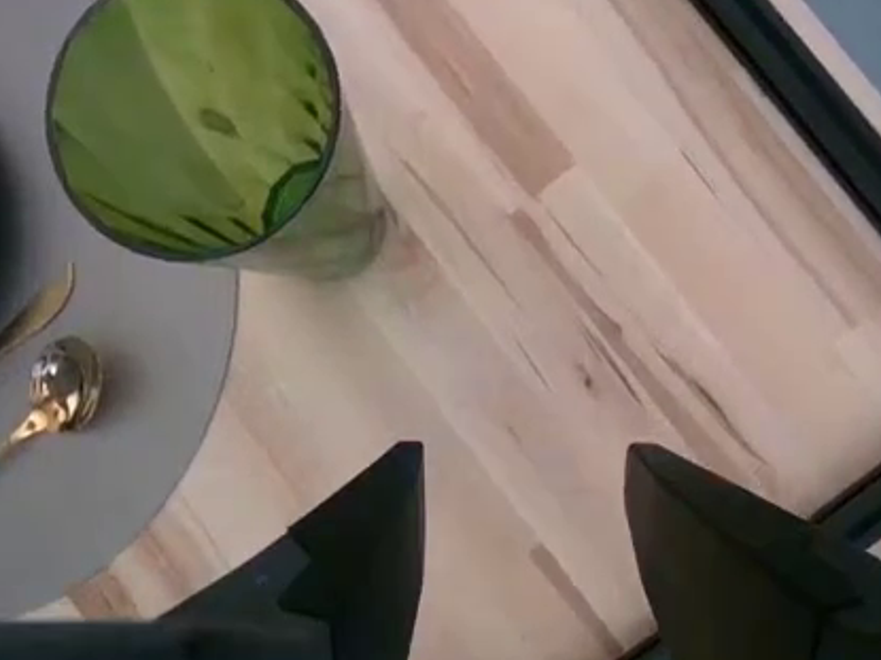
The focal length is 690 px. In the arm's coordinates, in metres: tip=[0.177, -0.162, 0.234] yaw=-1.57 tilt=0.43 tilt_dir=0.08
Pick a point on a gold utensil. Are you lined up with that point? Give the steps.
Gold utensil: at (49, 302)
Spot straight below the gripper: (507, 430)
Gap right in the picture: about -0.245 m
Gap up in the picture: about 0.067 m
Picture right, in the arm's axes = (cos(yaw), sin(yaw)) = (cos(-1.57), sin(-1.57)) = (0.001, -1.000)
Picture up, in the arm's axes = (-sin(yaw), cos(yaw)) = (1.000, 0.001)
Move = gap right * picture right + gap up * picture up = -0.245 * (0.001, -1.000) + 0.067 * (1.000, 0.001) = (0.067, 0.245) m
New position = tip + move = (0.177, -0.162) + (0.067, 0.245) = (0.244, 0.083) m
Length of the move = sqrt(0.067^2 + 0.245^2) = 0.254 m
Lined up (within 0.02 m)? 0.254 >= 0.02, so no
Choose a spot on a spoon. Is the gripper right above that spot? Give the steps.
Spoon: at (62, 385)
Spot straight below the gripper: (507, 430)
Gap right in the picture: about -0.220 m
Gap up in the picture: about 0.022 m
Picture right, in the arm's axes = (cos(yaw), sin(yaw)) = (cos(-1.57), sin(-1.57)) = (0.001, -1.000)
Picture up, in the arm's axes = (-sin(yaw), cos(yaw)) = (1.000, 0.001)
Move = gap right * picture right + gap up * picture up = -0.220 * (0.001, -1.000) + 0.022 * (1.000, 0.001) = (0.022, 0.220) m
New position = tip + move = (0.177, -0.162) + (0.022, 0.220) = (0.199, 0.058) m
Length of the move = sqrt(0.022^2 + 0.220^2) = 0.221 m
Lined up (within 0.02 m)? 0.221 >= 0.02, so no
